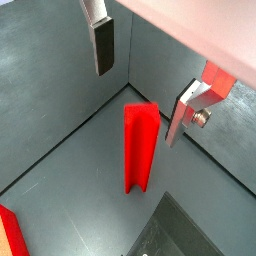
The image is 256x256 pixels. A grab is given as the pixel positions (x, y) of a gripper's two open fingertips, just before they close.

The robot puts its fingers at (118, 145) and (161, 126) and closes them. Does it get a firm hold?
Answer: Yes

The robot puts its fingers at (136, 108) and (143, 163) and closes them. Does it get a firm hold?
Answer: Yes

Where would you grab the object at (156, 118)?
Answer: [[113, 114], [171, 159]]

